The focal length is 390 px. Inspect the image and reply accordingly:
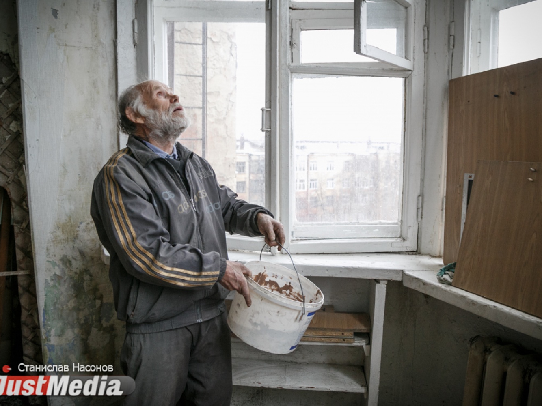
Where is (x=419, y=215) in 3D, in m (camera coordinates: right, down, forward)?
(0.75, 0.07, 1.94)

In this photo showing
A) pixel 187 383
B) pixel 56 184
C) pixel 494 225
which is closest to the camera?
pixel 494 225

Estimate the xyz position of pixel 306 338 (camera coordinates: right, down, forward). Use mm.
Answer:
(165, 628, 1794)

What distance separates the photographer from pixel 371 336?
69.9 inches

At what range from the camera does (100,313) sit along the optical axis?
7.07 feet

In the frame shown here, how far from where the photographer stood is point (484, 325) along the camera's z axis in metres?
1.70

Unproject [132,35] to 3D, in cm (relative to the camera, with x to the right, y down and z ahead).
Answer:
(-73, -88, 204)

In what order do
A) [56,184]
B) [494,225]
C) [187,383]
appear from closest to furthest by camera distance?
[494,225]
[187,383]
[56,184]

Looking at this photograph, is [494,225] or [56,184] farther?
[56,184]

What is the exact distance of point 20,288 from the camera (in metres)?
2.12

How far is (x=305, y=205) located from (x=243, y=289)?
2.54ft

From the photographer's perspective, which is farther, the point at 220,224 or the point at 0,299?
the point at 0,299

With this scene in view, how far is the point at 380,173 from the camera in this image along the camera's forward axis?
2.00m

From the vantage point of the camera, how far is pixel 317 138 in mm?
1990

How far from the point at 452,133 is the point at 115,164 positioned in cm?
142

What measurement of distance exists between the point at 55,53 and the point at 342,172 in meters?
1.58

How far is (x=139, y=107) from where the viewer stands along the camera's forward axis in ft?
5.26

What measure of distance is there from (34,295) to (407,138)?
2175 mm

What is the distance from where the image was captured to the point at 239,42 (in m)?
2.04

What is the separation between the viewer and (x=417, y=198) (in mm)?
1938

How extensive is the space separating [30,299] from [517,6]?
9.16 feet

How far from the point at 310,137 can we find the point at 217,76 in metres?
0.60

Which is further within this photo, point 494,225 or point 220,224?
point 220,224
